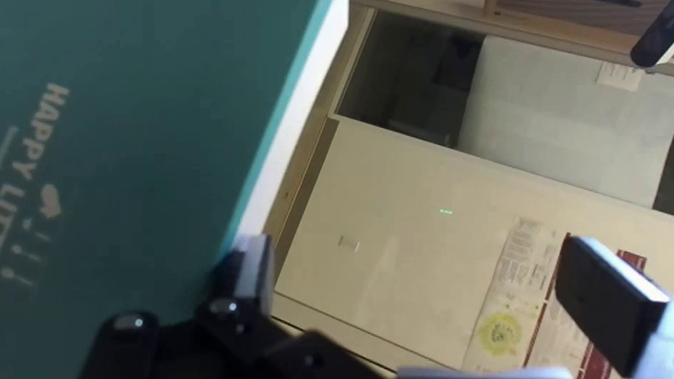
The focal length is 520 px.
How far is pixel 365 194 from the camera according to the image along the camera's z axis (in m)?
3.117

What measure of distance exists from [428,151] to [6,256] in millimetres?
3074

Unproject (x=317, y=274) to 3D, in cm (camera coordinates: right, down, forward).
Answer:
(-11.6, 49.4, 303.1)

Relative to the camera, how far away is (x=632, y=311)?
0.128 meters

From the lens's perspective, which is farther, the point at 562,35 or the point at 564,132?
the point at 564,132

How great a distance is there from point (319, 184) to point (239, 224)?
303.7 cm

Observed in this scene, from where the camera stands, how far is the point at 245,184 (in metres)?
0.145

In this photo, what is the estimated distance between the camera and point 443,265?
9.586 feet

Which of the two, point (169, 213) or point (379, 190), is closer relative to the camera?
point (169, 213)

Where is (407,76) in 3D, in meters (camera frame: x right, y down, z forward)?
(0.451, -0.729, 3.418)

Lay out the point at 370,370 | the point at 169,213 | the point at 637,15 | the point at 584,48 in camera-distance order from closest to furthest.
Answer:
the point at 370,370, the point at 169,213, the point at 637,15, the point at 584,48

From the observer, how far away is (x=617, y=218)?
2878mm

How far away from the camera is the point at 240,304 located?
0.385ft

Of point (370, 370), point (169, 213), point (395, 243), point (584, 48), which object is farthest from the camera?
point (395, 243)

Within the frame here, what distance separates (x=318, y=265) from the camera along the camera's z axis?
9.997ft

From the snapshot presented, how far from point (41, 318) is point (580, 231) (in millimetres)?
3070

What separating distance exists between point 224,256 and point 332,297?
289.6 centimetres

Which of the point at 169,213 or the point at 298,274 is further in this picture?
the point at 298,274

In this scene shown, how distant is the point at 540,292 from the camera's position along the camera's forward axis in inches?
110.28

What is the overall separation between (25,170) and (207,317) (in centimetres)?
8.5

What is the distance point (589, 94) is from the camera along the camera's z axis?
3157 millimetres

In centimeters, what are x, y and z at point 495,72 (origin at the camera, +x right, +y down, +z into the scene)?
(97.7, -72.6, 330.3)

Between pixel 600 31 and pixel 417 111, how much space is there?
1.836m
